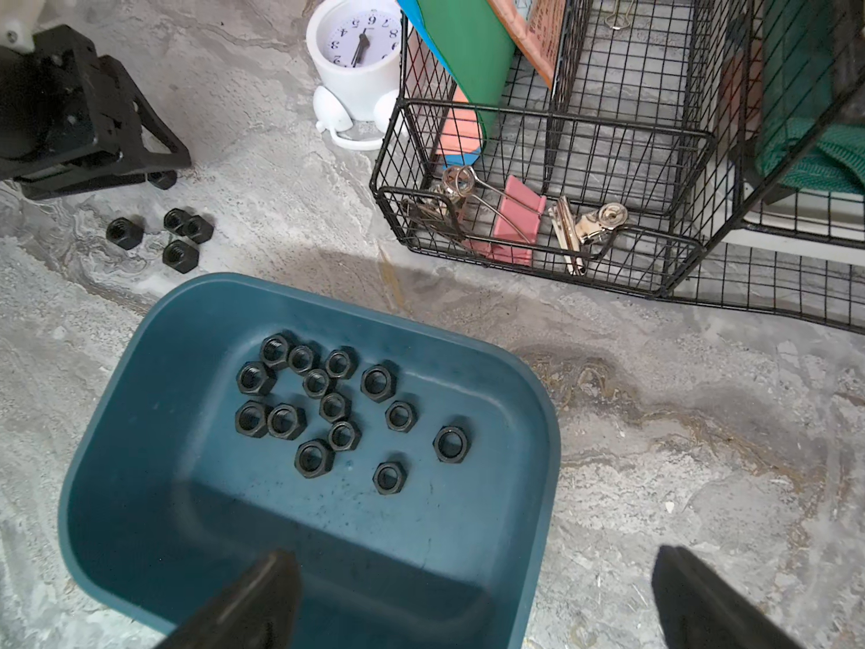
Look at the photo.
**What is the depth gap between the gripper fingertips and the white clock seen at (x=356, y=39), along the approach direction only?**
Approximately 32cm

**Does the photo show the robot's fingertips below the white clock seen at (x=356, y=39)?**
Yes

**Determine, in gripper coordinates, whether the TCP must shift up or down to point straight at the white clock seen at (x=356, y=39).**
Up

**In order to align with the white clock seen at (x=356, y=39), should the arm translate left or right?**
Left

